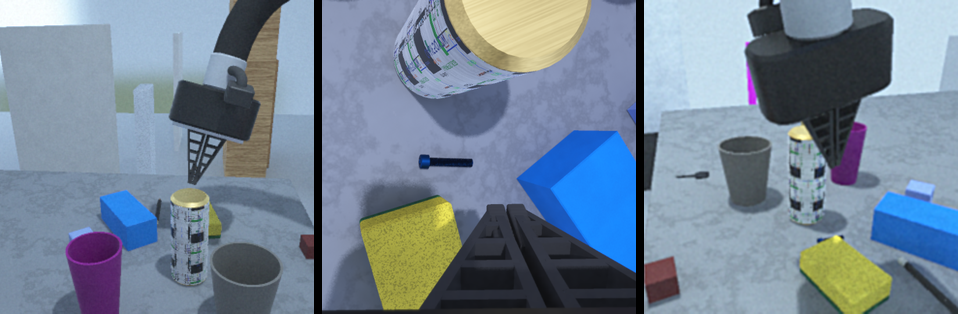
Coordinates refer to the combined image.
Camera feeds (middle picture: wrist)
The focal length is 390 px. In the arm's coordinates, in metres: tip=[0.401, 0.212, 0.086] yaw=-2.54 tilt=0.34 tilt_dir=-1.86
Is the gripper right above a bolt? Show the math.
Bolt: at (443, 161)
Spot straight below the gripper: (435, 176)
Offset right in the picture ≈ 0.003 m
Offset up in the picture ≈ 0.010 m
Picture right, in the arm's axes = (cos(yaw), sin(yaw)) = (cos(-2.54), sin(-2.54)) = (-0.824, -0.566)
Picture up, in the arm's axes = (-sin(yaw), cos(yaw)) = (0.566, -0.824)
Move = offset right × picture right + offset up × picture up = 0.003 × (-0.824, -0.566) + 0.010 × (0.566, -0.824) = (0.003, -0.010) m
Goal = tip + move = (0.401, 0.212) + (0.003, -0.010) = (0.404, 0.202) m
Length of the move = √(0.003² + (-0.010)²) = 0.010 m
Lined up (within 0.02 m)? 0.010 < 0.02, so yes
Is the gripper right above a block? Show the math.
Block: at (597, 197)
Spot straight below the gripper: (435, 176)
Offset right in the picture ≈ 0.090 m
Offset up in the picture ≈ -0.012 m
Picture right, in the arm's axes = (cos(yaw), sin(yaw)) = (cos(-2.54), sin(-2.54)) = (-0.824, -0.566)
Picture up, in the arm's axes = (-sin(yaw), cos(yaw)) = (0.566, -0.824)
Move = offset right × picture right + offset up × picture up = 0.090 × (-0.824, -0.566) + (-0.012) × (0.566, -0.824) = (-0.081, -0.041) m
Goal = tip + move = (0.401, 0.212) + (-0.081, -0.041) = (0.320, 0.171) m
Length of the move = √((-0.081)² + (-0.041)²) = 0.091 m
Lined up (within 0.02 m)? 0.091 ≥ 0.02, so no
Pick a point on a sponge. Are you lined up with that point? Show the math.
Sponge: at (410, 249)
Spot straight below the gripper: (435, 176)
Offset right in the picture ≈ -0.023 m
Offset up in the picture ≈ -0.039 m
Picture right, in the arm's axes = (cos(yaw), sin(yaw)) = (cos(-2.54), sin(-2.54)) = (-0.824, -0.566)
Picture up, in the arm's axes = (-sin(yaw), cos(yaw)) = (0.566, -0.824)
Move = offset right × picture right + offset up × picture up = -0.023 × (-0.824, -0.566) + (-0.039) × (0.566, -0.824) = (-0.003, 0.045) m
Goal = tip + move = (0.401, 0.212) + (-0.003, 0.045) = (0.398, 0.257) m
Length of the move = √((-0.003)² + 0.045²) = 0.045 m
Lined up (within 0.02 m)? 0.045 ≥ 0.02, so no
